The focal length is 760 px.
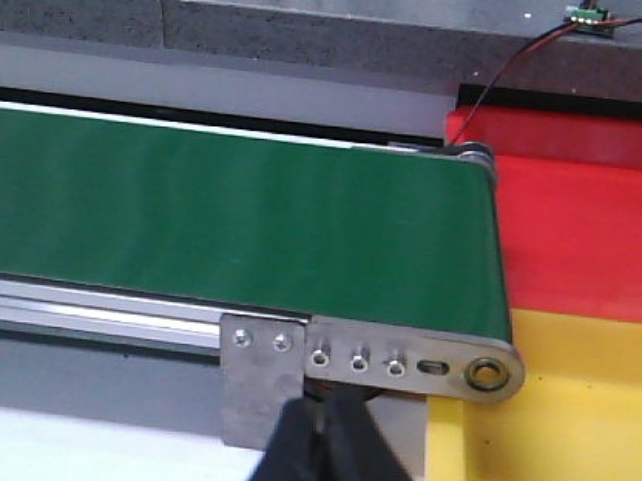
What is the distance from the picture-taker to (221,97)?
23.56 inches

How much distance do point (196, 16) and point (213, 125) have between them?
0.093 m

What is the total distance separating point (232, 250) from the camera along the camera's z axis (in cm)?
32.2

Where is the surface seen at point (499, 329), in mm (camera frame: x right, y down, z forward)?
(67, 33, 286)

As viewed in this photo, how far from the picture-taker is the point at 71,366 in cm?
35.6

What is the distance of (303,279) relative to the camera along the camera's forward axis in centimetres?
30.6

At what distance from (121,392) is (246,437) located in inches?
2.60

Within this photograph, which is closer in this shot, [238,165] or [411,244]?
[411,244]

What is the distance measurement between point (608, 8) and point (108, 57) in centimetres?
37.5

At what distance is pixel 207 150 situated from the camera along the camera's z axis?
0.400m

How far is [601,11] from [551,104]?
0.069 metres

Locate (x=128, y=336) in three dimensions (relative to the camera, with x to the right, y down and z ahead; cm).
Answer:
(-7.6, 3.8, 30.0)

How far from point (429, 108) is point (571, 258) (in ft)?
0.587

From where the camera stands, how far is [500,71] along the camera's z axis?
53.1 centimetres

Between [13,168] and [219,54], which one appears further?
[219,54]

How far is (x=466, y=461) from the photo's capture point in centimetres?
29.8

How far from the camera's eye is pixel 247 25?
0.546m

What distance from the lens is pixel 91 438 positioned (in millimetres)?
320

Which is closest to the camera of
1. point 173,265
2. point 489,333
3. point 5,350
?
point 489,333

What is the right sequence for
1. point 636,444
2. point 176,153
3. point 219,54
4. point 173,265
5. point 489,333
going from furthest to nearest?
1. point 219,54
2. point 176,153
3. point 636,444
4. point 173,265
5. point 489,333

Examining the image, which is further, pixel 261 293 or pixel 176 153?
pixel 176 153

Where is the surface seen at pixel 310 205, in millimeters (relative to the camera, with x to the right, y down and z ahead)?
(-5, -16, 358)

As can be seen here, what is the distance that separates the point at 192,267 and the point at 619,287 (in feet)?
0.837
